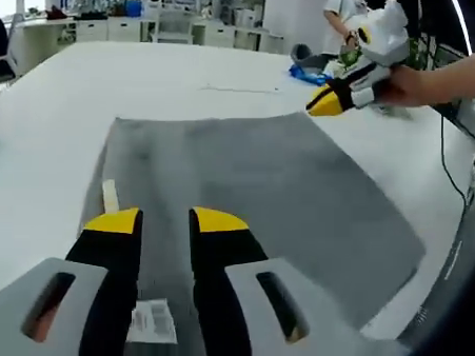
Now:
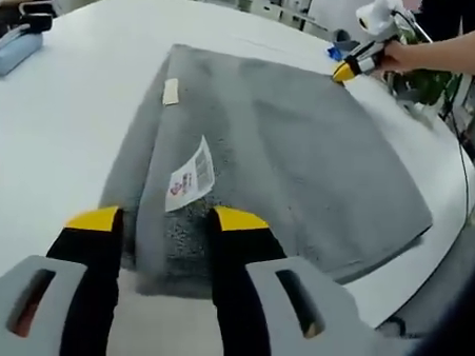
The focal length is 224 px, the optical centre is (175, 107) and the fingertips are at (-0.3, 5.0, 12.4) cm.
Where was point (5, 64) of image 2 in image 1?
out of view
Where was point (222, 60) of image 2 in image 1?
[166, 132]
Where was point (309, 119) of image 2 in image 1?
[270, 180]
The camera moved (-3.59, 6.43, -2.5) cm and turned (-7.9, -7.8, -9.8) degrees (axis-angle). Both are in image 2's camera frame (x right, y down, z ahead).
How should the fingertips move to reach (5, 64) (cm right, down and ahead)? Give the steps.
Match in image 1: out of view, so can't triangulate
Depth ≈ 22.4 cm
Right of the camera ≈ -21.9 cm
Down from the camera ≈ -5.6 cm
Offset = (right, down, depth) − fingertips = (-21.9, -5.6, 22.4) − (-0.3, 5.0, 12.4) = (-21.6, -10.6, 10.0) cm
Between the fingers? no
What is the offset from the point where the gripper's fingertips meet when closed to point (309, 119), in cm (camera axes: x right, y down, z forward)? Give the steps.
Match in image 1: (270, 180)
Lens distortion: too large to triangulate
Depth ≈ 22.3 cm
Right of the camera ≈ 15.3 cm
Down from the camera ≈ 1.3 cm
Offset = (right, down, depth) − fingertips = (15.3, 1.3, 22.3) − (-0.3, 5.0, 12.4) = (15.6, -3.7, 9.9) cm
Between the fingers? no
